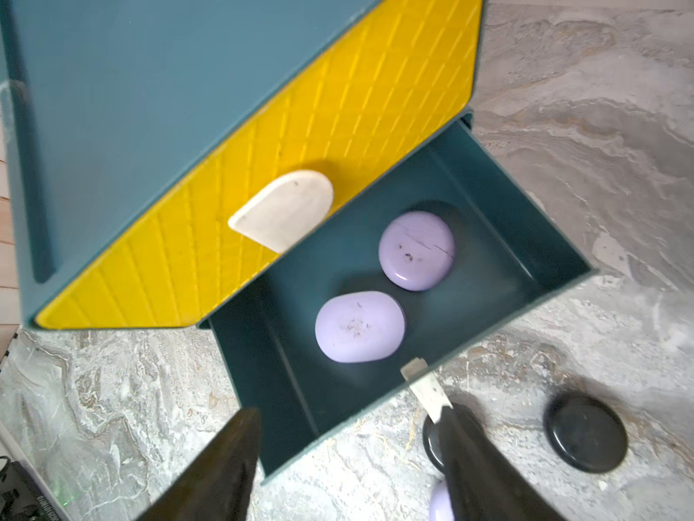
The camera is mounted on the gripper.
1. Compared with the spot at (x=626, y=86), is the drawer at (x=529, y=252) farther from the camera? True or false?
false
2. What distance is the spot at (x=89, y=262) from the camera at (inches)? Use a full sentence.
The camera is separated from the spot at (x=89, y=262) by 3.8 inches.
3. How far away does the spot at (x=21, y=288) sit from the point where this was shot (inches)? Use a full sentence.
Relative to the camera, the spot at (x=21, y=288) sits at a depth of 4.1 inches.
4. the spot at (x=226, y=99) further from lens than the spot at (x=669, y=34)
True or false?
false
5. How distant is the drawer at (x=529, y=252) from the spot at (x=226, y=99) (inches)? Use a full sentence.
distance from the spot at (x=226, y=99) to the drawer at (x=529, y=252) is roughly 6.6 inches
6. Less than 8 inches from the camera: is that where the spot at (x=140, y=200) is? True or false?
true
